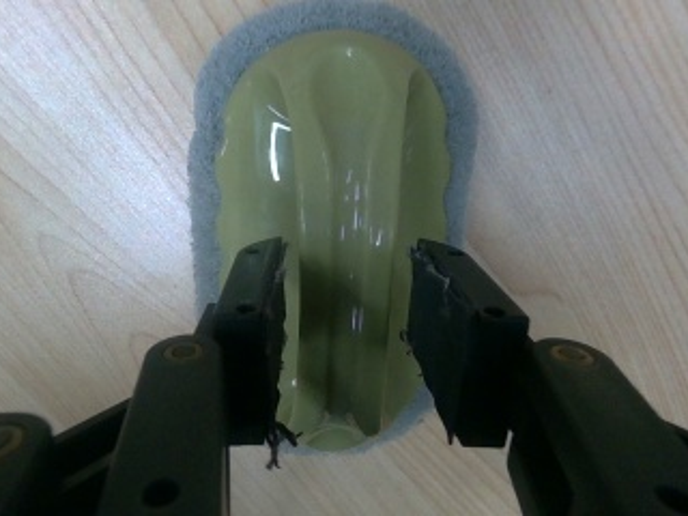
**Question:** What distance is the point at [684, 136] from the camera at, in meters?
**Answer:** 0.161m

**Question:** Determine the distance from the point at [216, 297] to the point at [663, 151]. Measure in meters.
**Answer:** 0.155m

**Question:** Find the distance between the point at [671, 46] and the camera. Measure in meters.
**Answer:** 0.151m

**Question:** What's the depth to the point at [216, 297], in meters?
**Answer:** 0.157m

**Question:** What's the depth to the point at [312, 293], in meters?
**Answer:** 0.096m

